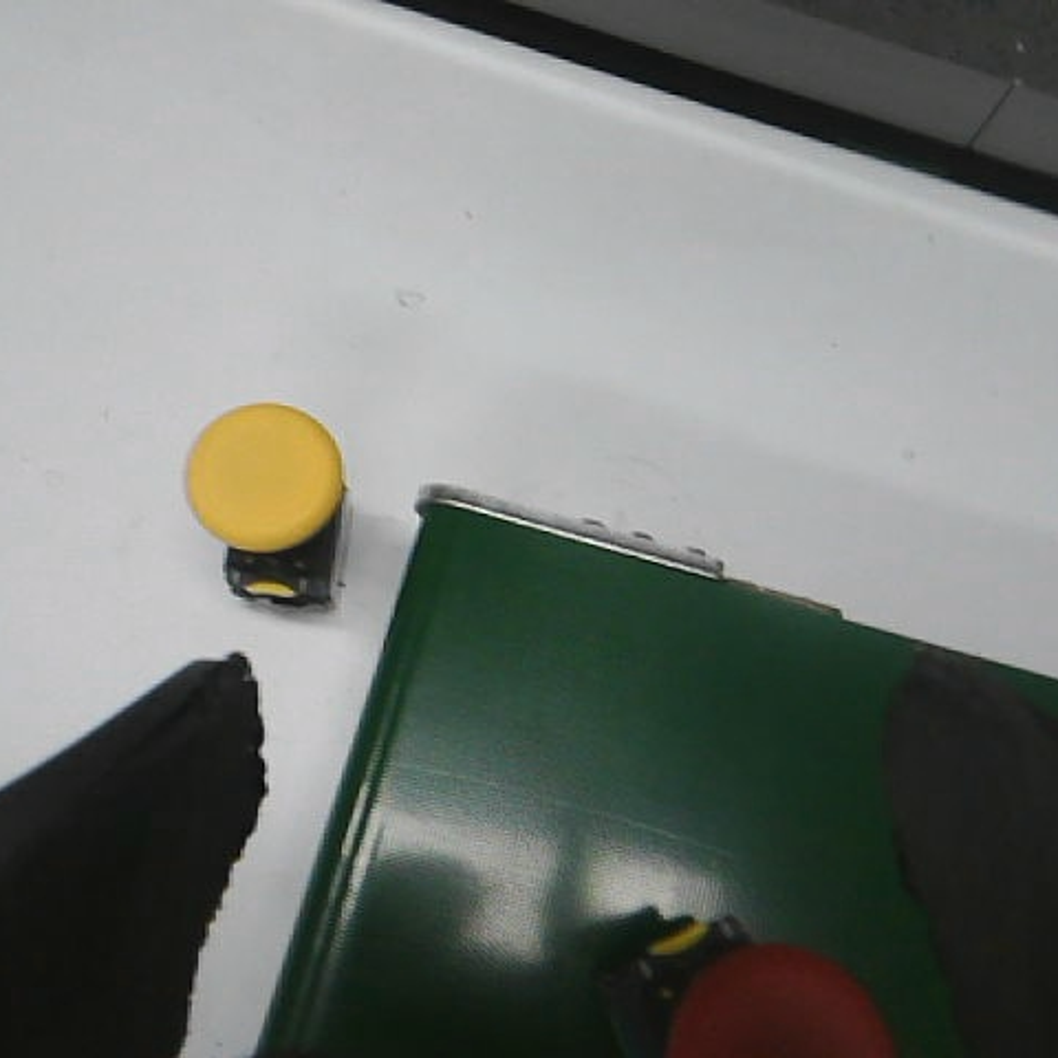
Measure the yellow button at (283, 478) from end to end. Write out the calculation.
True span ≈ 3.7 cm
Opposite edges: (188, 478), (342, 478)
Apparent span = 342 − 188 = 154 px
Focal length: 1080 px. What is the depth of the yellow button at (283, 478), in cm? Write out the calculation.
Depth = focal length × true span / apparent span = 1080 × 3.7 / 154 = 25.9 cm
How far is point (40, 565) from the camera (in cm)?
32.7
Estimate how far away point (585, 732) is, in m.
0.26
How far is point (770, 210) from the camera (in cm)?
40.5
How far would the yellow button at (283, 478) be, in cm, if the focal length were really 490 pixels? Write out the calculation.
Depth = focal length × true span / apparent span = 490 × 3.7 / 154 = 11.8 cm
